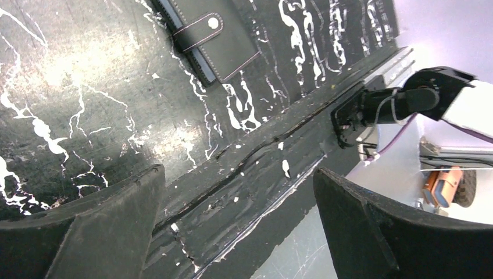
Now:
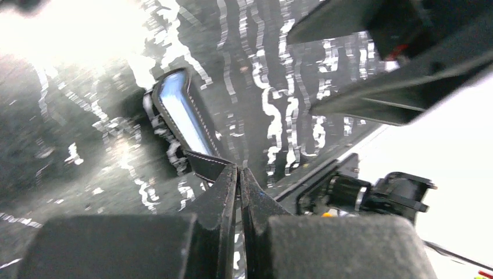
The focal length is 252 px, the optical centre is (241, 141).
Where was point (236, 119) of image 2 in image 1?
[260, 25]
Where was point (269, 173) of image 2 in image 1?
[300, 83]
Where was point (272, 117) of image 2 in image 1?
[292, 28]
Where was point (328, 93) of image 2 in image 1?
[338, 11]
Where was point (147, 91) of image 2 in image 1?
out of view
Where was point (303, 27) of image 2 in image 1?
out of view
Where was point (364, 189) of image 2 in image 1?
[395, 91]
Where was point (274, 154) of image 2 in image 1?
[300, 64]
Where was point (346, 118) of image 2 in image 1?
[362, 39]
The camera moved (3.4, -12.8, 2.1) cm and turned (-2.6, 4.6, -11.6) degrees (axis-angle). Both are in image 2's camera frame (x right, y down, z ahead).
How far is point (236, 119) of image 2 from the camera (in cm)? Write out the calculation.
Match in image 1: (260, 25)
Lens distortion: small
With the camera's turn undone = (260, 25) rotated by (2.6, -4.6, 11.6) degrees = (264, 16)
Parallax in y = 16 - 119 = -103 px
Pixels from centre = 16 - 141 = -125 px
Depth = (focal length * move down - pixels from centre * move ahead) / parallax = (252 * (-12.8) - (-125) * 2.1) / (-103) = (-3225.6 - (-262.5)) / (-103) = -2963.1 / (-103) = 28.8 cm
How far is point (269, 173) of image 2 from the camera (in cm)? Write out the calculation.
Match in image 1: (300, 83)
Lens distortion: small
With the camera's turn undone = (300, 83) rotated by (2.6, -4.6, 11.6) degrees = (291, 83)
Parallax in y = 83 - 173 = -90 px
Pixels from centre = 83 - 141 = -58 px
Depth = (focal length * move down - pixels from centre * move ahead) / parallax = (252 * (-12.8) - (-58) * 2.1) / (-90) = (-3225.6 - (-121.8)) / (-90) = -3103.8 / (-90) = 34.5 cm
